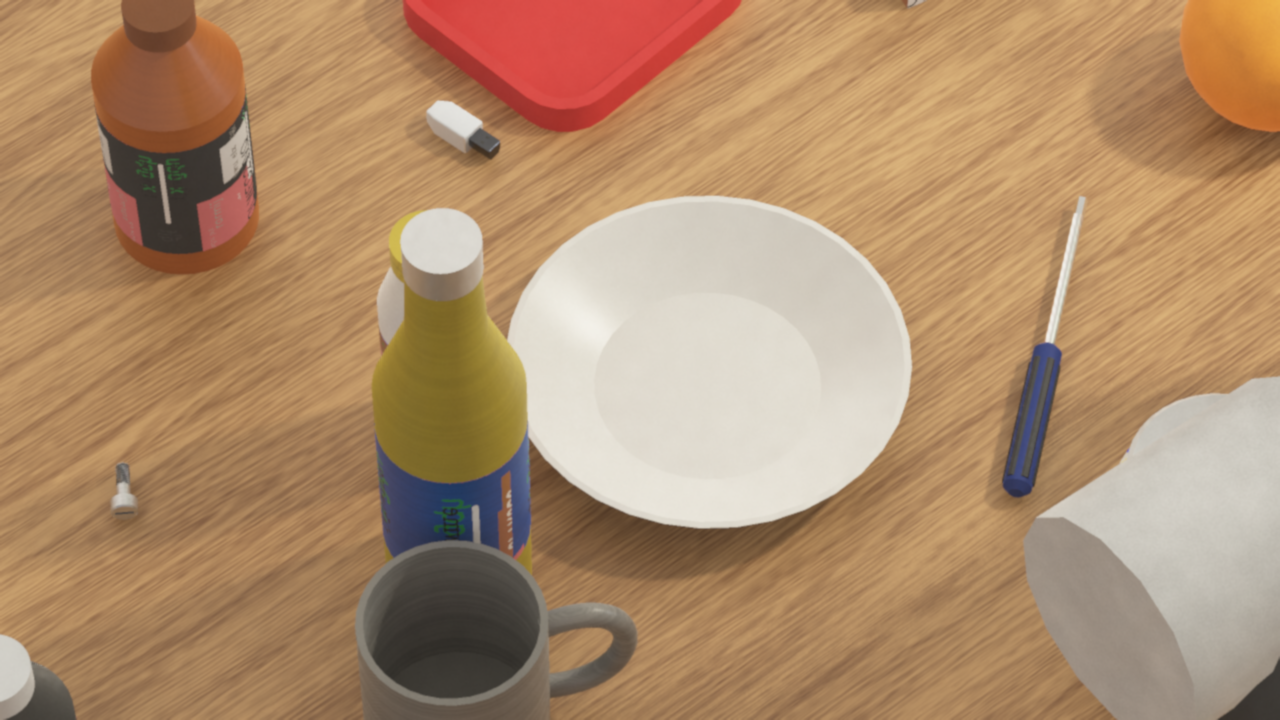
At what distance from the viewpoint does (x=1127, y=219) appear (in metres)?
1.813

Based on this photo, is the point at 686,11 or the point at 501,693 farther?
the point at 686,11

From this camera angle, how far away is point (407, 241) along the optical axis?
4.973ft

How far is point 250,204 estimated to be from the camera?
5.861 ft

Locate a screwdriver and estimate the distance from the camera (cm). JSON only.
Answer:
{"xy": [1041, 380], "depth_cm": 174.8}

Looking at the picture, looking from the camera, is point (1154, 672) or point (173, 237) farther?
point (173, 237)

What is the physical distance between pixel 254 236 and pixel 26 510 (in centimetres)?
16.8

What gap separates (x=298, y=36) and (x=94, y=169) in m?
0.115

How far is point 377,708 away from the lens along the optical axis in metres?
1.602

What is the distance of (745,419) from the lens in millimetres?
1746

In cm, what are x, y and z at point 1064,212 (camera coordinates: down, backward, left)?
(-6.5, -181.5, -18.7)

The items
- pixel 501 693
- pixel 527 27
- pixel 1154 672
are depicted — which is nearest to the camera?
pixel 1154 672

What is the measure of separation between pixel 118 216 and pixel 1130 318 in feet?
1.440

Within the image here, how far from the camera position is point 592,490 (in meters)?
1.701

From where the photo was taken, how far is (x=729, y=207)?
5.862 ft

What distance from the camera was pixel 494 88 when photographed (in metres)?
1.847

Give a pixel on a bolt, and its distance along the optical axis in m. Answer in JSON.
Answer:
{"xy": [123, 498], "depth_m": 1.712}

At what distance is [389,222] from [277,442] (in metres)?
0.124

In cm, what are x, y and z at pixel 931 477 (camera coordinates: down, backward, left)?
(4.9, -173.5, -12.2)
